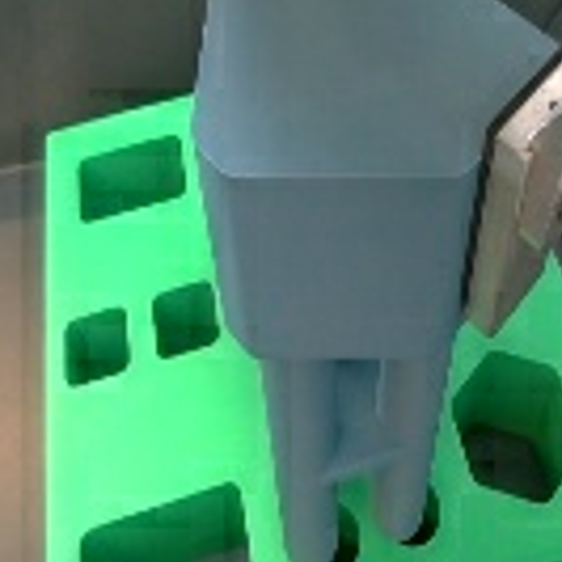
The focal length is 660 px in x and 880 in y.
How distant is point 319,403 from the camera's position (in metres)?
0.165

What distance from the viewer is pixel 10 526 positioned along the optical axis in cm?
31.6

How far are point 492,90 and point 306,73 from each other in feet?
0.112

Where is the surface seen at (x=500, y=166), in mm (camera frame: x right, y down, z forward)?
(38, -15, 111)

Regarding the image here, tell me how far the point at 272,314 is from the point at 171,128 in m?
0.237

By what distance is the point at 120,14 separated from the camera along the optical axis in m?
0.390

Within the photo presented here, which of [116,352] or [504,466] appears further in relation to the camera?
[116,352]

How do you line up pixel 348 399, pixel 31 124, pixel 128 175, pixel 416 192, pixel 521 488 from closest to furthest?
pixel 416 192 < pixel 348 399 < pixel 521 488 < pixel 128 175 < pixel 31 124

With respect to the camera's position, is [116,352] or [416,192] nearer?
[416,192]

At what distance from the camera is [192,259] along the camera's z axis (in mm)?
313

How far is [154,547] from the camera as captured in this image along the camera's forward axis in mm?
278

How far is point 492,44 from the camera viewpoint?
122mm

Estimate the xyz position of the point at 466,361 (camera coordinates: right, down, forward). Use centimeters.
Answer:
(7.9, 2.6, 27.3)

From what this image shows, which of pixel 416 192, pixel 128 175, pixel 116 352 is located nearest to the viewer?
pixel 416 192

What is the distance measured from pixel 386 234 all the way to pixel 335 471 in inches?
3.26

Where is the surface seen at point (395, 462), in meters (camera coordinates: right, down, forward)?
(0.034, 0.040, 0.193)

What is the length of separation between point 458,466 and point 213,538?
0.351ft

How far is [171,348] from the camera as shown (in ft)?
1.071

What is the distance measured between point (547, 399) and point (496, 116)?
19.3 centimetres

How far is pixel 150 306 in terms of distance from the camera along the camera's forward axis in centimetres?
30.4

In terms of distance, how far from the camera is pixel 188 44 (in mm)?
403

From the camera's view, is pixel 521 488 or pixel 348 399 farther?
pixel 521 488

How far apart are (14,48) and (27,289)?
0.105m
